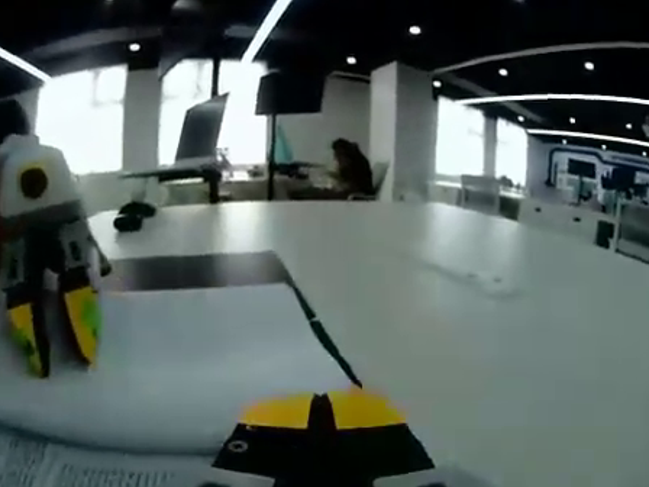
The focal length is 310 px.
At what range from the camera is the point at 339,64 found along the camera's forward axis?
14.478 ft

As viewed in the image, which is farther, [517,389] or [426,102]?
[426,102]

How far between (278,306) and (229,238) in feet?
0.819

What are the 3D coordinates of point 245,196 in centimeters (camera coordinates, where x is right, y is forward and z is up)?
(-55.2, 208.3, 33.1)

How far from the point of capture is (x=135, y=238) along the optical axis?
0.429m

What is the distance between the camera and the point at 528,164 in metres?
5.274

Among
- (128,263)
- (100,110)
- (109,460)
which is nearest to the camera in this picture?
(109,460)

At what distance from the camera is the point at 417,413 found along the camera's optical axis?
13.1 centimetres

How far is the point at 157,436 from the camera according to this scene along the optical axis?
101 mm

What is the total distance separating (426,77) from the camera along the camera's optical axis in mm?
4203

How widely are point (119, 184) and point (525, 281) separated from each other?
454.0 centimetres

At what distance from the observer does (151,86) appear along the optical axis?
11.996ft

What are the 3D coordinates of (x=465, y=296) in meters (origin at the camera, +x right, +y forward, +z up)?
(0.139, 0.276, -0.052)

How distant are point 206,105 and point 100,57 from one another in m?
4.260

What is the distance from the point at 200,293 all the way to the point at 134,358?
10.9 centimetres

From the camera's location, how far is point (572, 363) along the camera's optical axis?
155 mm

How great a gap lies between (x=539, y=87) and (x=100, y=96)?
708.2 centimetres

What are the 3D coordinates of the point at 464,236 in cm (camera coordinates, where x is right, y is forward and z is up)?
(26.9, 54.7, 1.3)

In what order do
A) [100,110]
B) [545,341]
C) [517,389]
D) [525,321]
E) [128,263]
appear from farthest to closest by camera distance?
1. [100,110]
2. [128,263]
3. [525,321]
4. [545,341]
5. [517,389]

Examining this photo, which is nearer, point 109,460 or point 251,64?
point 109,460

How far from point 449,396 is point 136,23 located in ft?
14.736

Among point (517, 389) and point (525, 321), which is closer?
point (517, 389)

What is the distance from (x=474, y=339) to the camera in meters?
0.199
